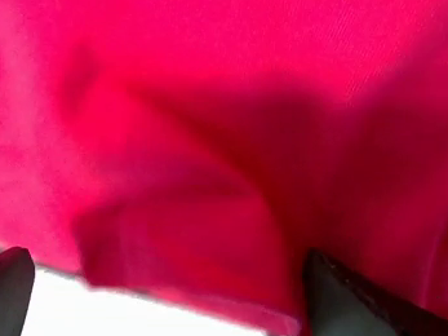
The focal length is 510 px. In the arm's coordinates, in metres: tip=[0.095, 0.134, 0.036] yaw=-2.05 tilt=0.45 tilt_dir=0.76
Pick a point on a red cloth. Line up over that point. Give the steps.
Red cloth: pixel (172, 88)
Going straight down, the gripper lands at: (173, 250)
Gap right in the picture ≈ -0.007 m
Gap up in the picture ≈ 0.045 m
Picture right, in the arm's axes = (cos(yaw), sin(yaw)) = (cos(-2.05), sin(-2.05)) = (-0.461, -0.887)
Picture up, in the arm's axes = (-sin(yaw), cos(yaw)) = (0.887, -0.461)
Move = gap right × picture right + gap up × picture up = -0.007 × (-0.461, -0.887) + 0.045 × (0.887, -0.461) = (0.043, -0.015) m
Target = tip + move = (0.095, 0.134) + (0.043, -0.015) = (0.138, 0.119) m
Length of the move = √(0.043² + (-0.015)²) = 0.046 m
Already lined up (within 0.02 m)? 0.046 ≥ 0.02, so no
